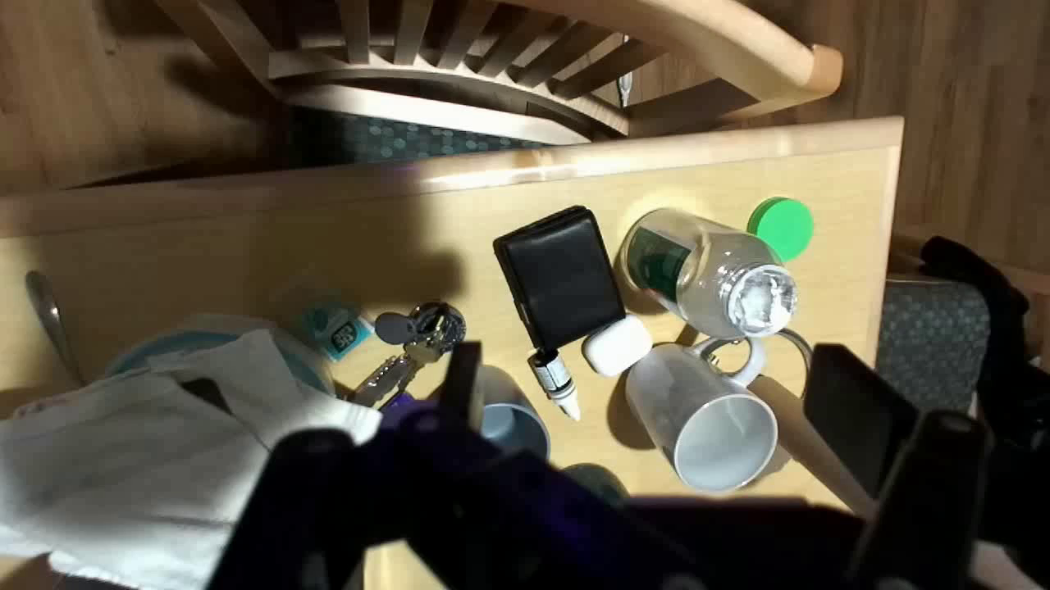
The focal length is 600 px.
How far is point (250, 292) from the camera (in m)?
0.48
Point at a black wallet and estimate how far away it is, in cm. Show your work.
Location: (552, 255)
Edge pixels: (539, 220), (584, 335)
Apparent span = sqrt((584 - 539)^2 + (335 - 220)^2) = 123 px
Actual span: about 10.9 cm
Depth = focal length * actual span / apparent span = 600 * 10.9 / 123 = 53.2 cm
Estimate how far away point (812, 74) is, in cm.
42.1
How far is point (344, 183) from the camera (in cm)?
46.7
